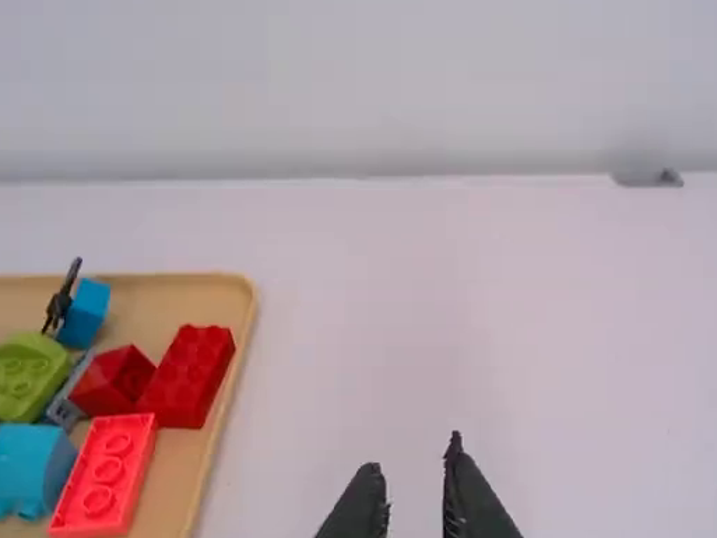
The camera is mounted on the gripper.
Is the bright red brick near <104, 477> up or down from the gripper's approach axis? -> down
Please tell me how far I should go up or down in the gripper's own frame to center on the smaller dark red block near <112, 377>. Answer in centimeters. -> down by 9.8 cm
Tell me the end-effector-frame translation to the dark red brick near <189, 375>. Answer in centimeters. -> left by 12.5 cm, down by 10.4 cm and forward by 18.1 cm
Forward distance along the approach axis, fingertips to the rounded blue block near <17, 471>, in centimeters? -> roughly 11.7 cm
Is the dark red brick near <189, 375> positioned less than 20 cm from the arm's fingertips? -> no
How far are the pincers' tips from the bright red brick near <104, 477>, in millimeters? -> roughly 229 mm
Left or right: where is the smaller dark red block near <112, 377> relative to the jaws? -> left
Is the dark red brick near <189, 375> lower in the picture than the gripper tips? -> no
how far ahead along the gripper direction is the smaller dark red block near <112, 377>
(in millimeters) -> roughly 169 mm
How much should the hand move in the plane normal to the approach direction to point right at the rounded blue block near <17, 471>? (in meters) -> left by 0.183 m and down by 0.113 m
